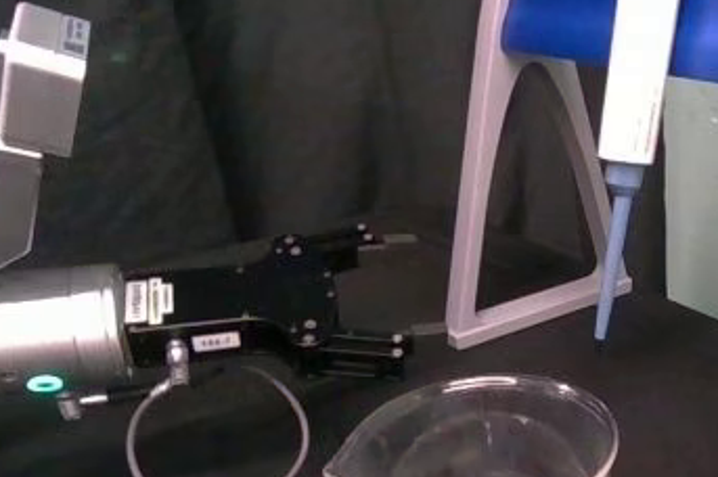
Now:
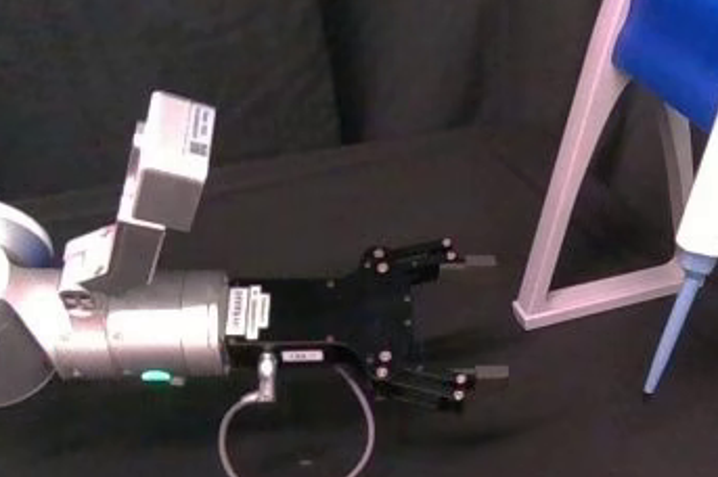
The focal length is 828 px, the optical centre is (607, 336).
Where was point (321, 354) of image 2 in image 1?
[237, 337]
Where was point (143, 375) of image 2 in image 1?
[30, 383]
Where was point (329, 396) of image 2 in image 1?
[253, 434]
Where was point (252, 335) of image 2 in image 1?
[156, 321]
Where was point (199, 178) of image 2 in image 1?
[76, 80]
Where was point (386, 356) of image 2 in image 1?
[311, 324]
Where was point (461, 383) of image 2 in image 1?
[398, 343]
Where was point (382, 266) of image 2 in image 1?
[294, 250]
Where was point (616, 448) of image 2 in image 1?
hidden
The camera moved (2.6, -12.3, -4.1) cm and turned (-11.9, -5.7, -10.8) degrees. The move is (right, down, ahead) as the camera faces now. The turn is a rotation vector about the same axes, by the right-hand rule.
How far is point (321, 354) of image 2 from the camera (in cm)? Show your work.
Match in image 1: (237, 337)
Lens distortion: small
Corrected for the turn = (237, 337) rotated by (11.9, 5.7, 10.8) degrees = (345, 105)
Disparity in y = 105 - 354 = -249 px
Pixels from centre = 105 - 336 = -231 px
Depth = (focal length · move down - pixels from centre · move ahead) / disparity = (828 · (-12.3) - (-231) · (-4.1)) / (-249) = (-10184.4 - 947.1) / (-249) = -11131.5 / (-249) = 44.7 cm
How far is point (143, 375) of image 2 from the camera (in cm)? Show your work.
Match in image 1: (30, 383)
Lens distortion: too large to triangulate
Depth by eye ≈ 42.4 cm
